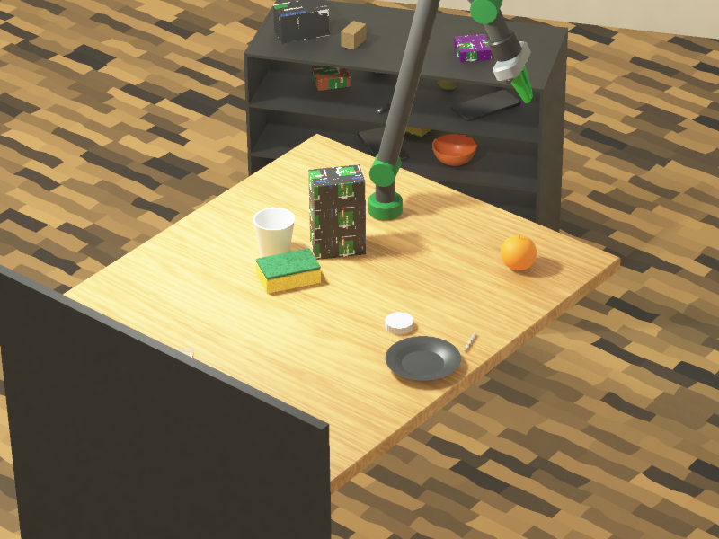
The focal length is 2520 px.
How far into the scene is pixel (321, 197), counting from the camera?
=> 4.88 m
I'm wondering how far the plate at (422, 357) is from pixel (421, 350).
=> 0.02 m
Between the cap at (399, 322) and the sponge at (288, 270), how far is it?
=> 0.26 m
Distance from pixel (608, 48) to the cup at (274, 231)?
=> 2.83 m
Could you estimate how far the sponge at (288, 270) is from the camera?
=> 4.86 m
